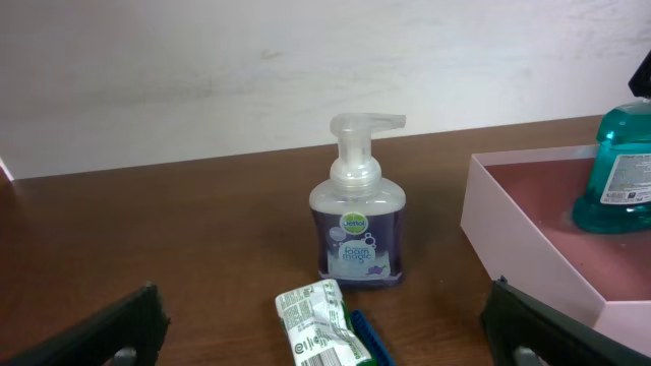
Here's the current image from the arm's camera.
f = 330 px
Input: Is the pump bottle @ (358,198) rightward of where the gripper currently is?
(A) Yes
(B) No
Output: A
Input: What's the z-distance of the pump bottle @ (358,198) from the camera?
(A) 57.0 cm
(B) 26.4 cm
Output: B
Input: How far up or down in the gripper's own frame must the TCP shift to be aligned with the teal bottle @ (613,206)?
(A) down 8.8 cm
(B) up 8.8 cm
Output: A
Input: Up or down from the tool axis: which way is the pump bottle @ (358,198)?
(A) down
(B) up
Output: A
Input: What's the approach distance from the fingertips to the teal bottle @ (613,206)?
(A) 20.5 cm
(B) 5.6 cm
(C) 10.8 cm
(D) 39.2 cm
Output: A
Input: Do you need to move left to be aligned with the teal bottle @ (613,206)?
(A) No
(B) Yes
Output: A
